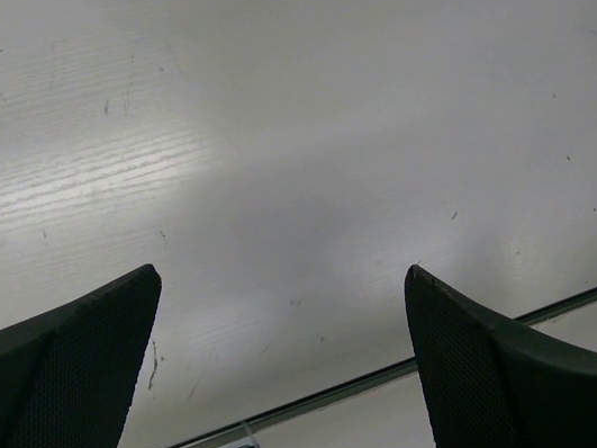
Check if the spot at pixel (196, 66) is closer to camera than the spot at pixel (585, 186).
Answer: Yep.
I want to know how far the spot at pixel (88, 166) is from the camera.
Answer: 32.3 cm from the camera.
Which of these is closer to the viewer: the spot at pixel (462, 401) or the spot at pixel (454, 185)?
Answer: The spot at pixel (462, 401) is the nearer one.
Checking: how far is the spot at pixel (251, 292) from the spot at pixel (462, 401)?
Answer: About 27.4 cm apart.
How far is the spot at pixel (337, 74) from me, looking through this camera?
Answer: Depth: 35.7 cm.
